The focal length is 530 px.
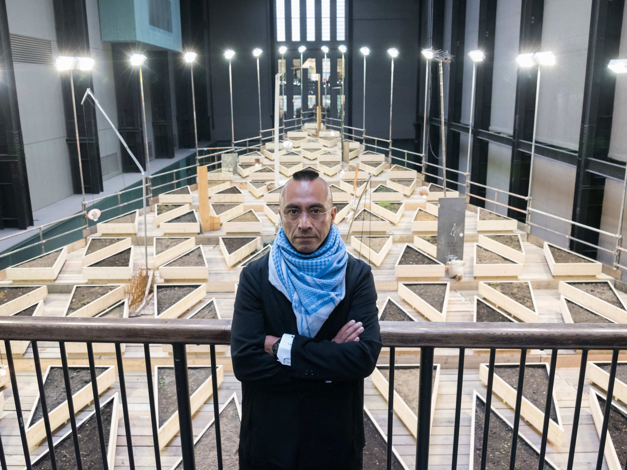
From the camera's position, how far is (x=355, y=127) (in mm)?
27281

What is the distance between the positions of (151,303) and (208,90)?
18.8 meters

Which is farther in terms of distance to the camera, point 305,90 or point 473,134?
point 305,90

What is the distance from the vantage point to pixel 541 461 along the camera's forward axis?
69.5 inches

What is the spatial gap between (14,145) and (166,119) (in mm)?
9565

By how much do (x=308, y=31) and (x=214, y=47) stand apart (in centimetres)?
455

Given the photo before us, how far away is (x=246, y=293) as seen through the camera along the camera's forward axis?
156cm

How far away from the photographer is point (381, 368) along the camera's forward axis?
604cm

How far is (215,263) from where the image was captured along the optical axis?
9.66m

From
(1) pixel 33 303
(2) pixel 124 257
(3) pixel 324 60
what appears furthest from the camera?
(3) pixel 324 60

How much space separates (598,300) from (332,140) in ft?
50.6

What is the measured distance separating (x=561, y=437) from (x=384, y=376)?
6.16ft

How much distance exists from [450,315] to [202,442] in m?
4.21

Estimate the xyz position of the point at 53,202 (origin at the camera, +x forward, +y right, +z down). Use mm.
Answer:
(14367, -7018, -881)

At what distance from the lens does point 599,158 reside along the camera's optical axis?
10.5 metres

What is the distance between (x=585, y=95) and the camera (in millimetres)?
10508

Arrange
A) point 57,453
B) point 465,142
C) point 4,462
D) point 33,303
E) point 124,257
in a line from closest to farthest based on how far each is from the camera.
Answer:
point 4,462 → point 57,453 → point 33,303 → point 124,257 → point 465,142

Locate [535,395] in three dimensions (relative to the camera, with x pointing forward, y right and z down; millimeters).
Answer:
(5566, 2328, 1684)

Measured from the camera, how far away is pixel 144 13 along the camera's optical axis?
17047 millimetres

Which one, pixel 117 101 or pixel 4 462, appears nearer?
pixel 4 462

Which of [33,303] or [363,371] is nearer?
[363,371]

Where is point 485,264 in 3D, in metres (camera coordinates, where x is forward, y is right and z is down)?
(8.83, 2.85, 0.49)

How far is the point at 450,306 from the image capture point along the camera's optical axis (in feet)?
26.1
